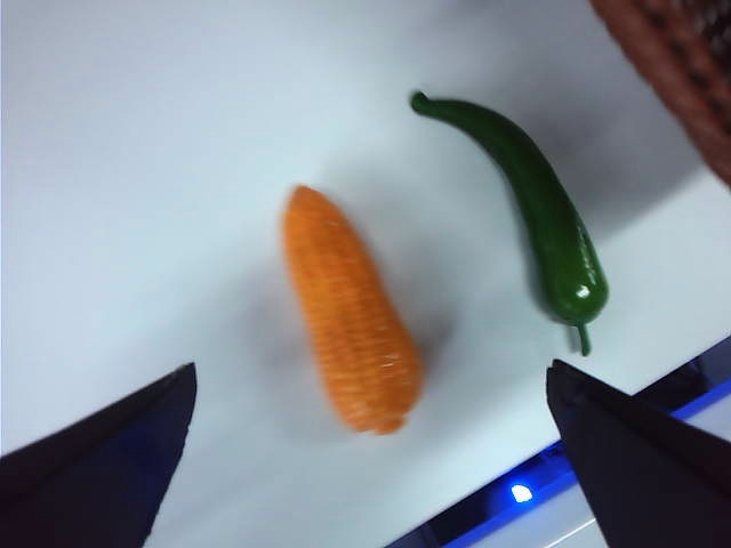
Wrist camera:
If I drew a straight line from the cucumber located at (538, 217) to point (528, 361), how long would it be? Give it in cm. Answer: 8.1 cm
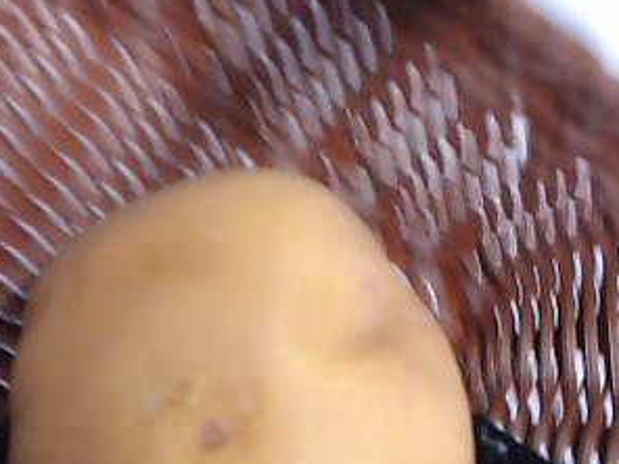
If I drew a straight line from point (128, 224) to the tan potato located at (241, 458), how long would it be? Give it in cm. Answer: 3.8 cm
